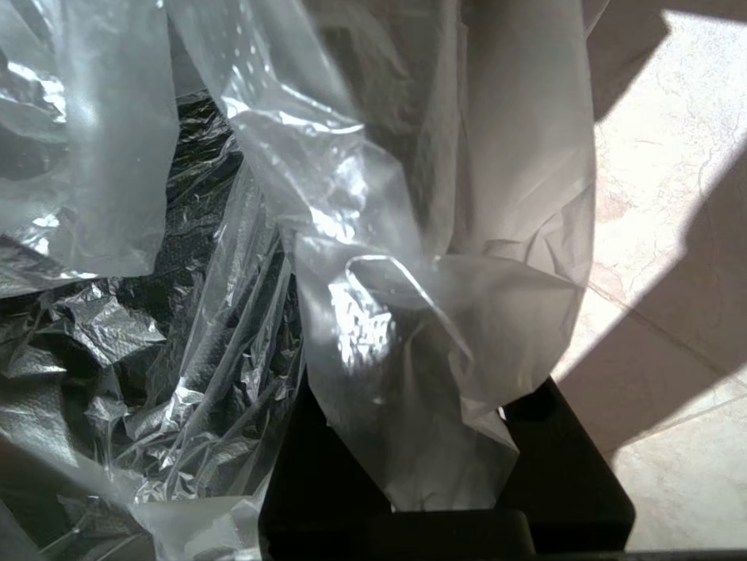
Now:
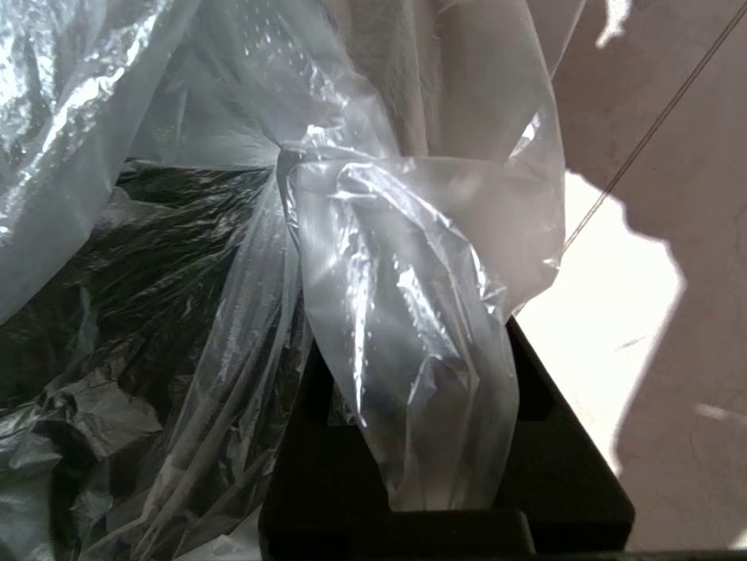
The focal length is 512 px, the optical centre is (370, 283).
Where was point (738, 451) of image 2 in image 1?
[744, 187]
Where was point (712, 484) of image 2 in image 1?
[709, 230]
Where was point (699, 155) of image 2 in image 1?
out of view
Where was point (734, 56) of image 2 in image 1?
out of view
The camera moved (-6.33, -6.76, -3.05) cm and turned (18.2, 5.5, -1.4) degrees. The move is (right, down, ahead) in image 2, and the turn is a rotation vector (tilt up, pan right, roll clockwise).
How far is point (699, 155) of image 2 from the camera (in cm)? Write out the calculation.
In image 1: out of view, so can't triangulate
Depth ≈ 27.5 cm
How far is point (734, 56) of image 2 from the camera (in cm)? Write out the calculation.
In image 1: out of view, so can't triangulate
Depth ≈ 25.0 cm
